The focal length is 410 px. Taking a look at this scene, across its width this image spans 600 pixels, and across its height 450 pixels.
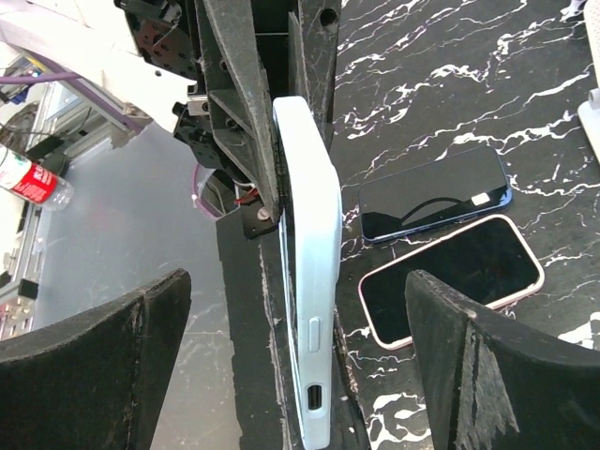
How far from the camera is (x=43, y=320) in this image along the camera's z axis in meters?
0.656

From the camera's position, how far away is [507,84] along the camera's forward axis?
424 mm

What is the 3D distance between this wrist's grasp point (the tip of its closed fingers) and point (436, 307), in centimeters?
5.6

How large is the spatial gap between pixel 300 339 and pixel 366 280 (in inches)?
10.48

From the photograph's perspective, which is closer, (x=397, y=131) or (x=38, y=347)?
(x=38, y=347)

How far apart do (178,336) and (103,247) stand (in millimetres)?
591

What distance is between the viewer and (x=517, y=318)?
1.055 ft

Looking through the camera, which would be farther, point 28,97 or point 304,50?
point 28,97

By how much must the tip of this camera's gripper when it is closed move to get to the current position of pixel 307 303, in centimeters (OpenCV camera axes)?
(0.3, 0.5, -2.6)

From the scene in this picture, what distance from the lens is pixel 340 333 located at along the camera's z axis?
1.287 feet

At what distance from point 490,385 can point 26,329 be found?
2.546 ft

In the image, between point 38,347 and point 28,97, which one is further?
point 28,97

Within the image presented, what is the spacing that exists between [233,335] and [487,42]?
44.3cm

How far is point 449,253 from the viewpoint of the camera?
0.361 meters

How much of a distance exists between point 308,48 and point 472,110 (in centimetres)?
32.5

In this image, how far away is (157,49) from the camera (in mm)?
310

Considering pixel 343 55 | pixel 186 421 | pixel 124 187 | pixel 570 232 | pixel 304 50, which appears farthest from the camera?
pixel 124 187

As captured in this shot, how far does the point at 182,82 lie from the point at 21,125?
0.909m

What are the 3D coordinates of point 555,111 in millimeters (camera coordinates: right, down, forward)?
(249, -111, 383)

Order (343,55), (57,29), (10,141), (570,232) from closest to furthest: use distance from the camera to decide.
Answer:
(570,232)
(57,29)
(343,55)
(10,141)

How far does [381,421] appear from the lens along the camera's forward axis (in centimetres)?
33.8

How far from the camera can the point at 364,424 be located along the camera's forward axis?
1.130ft

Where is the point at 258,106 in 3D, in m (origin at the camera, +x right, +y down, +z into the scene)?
(-0.016, -0.047, 0.162)

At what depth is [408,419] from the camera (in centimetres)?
32.8

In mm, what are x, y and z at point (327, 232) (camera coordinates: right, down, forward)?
(8, 2, 108)

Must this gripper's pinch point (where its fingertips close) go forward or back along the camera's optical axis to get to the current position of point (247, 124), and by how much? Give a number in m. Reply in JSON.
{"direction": "forward", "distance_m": 0.027}

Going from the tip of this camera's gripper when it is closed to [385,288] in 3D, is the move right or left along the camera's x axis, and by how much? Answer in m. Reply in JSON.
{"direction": "right", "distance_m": 0.082}
